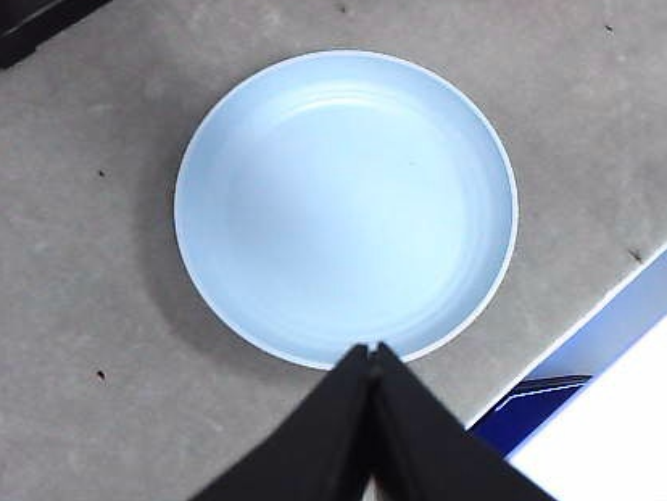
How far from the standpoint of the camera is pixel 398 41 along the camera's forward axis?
0.486 m

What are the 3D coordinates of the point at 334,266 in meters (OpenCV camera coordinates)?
(0.001, 0.009, 0.432)

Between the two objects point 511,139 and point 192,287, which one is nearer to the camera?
point 192,287

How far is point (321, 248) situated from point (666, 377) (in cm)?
21.2

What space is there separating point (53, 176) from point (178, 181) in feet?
0.281

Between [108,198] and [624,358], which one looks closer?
[624,358]

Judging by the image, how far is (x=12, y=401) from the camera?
41.3cm

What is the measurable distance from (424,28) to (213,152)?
0.169 meters

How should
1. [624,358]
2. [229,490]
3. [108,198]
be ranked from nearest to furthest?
[229,490]
[624,358]
[108,198]

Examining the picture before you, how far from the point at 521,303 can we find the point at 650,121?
0.507ft

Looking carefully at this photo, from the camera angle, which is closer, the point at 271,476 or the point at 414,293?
the point at 271,476

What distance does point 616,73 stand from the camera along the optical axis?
478 millimetres

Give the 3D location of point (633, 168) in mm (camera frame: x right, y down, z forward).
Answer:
(191, -52, 457)

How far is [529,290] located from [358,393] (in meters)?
0.343

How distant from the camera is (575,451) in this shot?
40.4 centimetres

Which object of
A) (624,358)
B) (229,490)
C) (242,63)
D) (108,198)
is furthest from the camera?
(242,63)

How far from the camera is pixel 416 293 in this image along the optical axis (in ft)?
1.401

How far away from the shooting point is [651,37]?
0.486 meters

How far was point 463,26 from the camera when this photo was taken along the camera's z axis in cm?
49.0

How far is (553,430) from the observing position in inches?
16.08

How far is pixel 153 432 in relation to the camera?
0.409 metres

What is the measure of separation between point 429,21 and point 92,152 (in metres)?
0.236

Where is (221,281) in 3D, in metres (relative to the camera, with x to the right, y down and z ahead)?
(-0.063, 0.017, 0.420)
